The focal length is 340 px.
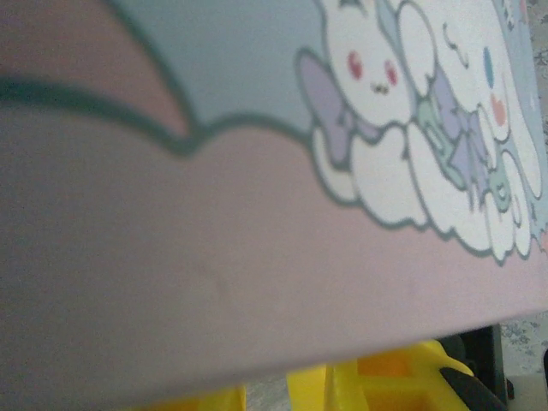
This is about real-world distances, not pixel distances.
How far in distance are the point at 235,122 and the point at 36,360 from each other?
32 mm

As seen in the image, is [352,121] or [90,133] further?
[352,121]

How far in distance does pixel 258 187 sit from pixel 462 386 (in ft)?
0.159

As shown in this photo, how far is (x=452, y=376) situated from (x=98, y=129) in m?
0.067

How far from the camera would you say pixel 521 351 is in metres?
0.577

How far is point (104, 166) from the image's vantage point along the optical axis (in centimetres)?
3.4

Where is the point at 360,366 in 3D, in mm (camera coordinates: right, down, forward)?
(15, 30, 62)

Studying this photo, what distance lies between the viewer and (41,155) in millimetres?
31

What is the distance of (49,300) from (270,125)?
0.032 metres

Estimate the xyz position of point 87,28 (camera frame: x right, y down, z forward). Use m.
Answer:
(-0.020, -0.018, 0.034)

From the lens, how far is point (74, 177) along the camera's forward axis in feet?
0.106

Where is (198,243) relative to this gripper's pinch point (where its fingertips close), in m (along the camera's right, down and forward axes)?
(-0.011, -0.031, -0.054)

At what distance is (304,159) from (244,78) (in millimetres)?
14

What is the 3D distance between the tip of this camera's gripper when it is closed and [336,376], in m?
0.035

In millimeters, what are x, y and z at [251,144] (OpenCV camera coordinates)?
(-4, -8, 45)

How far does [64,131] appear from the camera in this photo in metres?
0.032

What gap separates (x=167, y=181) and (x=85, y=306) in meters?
0.015

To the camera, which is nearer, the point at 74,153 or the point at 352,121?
the point at 74,153

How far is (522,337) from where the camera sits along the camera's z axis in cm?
57.3

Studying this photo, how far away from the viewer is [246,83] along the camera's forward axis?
0.145 ft

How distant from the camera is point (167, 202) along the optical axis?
3.7cm

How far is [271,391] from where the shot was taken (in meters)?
0.204
